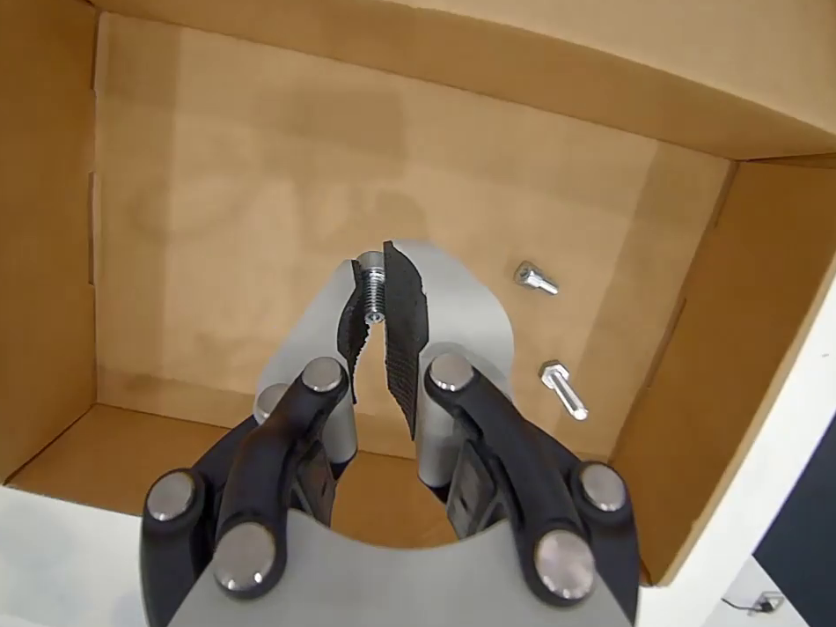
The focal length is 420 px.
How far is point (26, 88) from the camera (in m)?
0.156
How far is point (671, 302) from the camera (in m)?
0.220
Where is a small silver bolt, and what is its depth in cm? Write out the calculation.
Location: (526, 275)
Opposite edges: (517, 268), (557, 293)
Size in pixels = sqrt((557 - 517)^2 + (293 - 268)^2) = 47 px
True size ≈ 2.4 cm
Depth = focal length * true size / size in pixels = 420 * 2.4 / 47 = 21.4 cm
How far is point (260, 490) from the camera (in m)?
0.066
